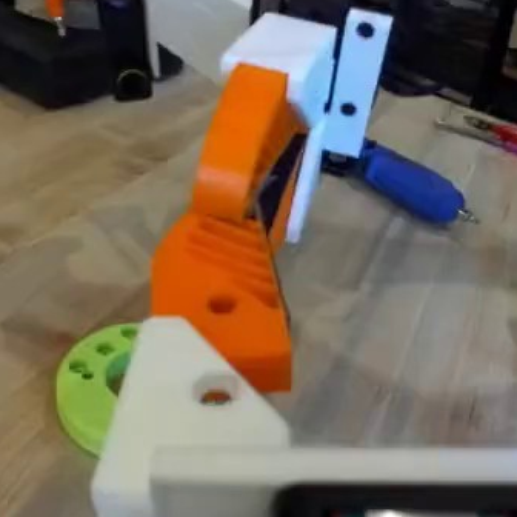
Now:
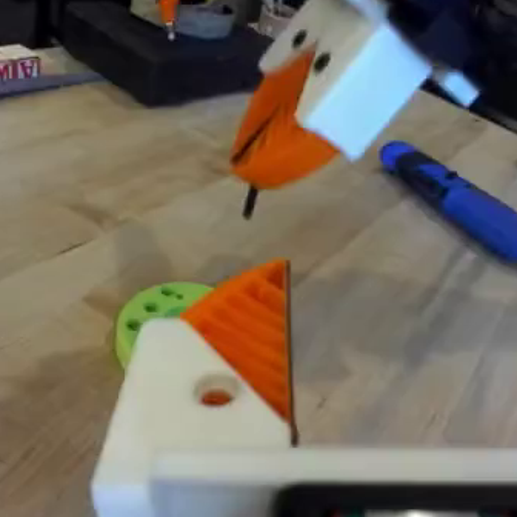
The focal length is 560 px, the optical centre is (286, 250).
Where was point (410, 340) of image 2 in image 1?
[348, 317]
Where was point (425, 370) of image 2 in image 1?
[366, 344]
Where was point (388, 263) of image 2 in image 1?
[319, 242]
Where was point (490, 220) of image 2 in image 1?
[413, 185]
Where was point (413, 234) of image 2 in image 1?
[340, 209]
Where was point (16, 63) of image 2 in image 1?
out of view
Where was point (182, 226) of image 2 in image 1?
[101, 233]
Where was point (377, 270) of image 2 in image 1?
[309, 250]
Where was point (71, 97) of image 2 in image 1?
out of view
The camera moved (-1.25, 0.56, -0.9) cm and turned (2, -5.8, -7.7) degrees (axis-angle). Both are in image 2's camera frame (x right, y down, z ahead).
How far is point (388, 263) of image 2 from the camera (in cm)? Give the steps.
Match in image 1: (319, 242)
Lens distortion: small
Corrected for the turn = (319, 242) rotated by (-2, 5.8, 7.7) degrees = (376, 270)
Shift in x = 376 − 388 = -12 px
Pixels from centre = 376 − 286 = 90 px
Depth = (focal length × move right − pixels from centre × move ahead) ÷ shift = (560 × (-1.25) − 90 × (-0.9)) ÷ (-12) = (-700 − (-81)) ÷ (-12) = -619 ÷ (-12) = 51.6 cm
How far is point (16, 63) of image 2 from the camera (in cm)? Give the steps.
Match in image 1: out of view, so can't triangulate
Depth by eye ≈ 56.9 cm
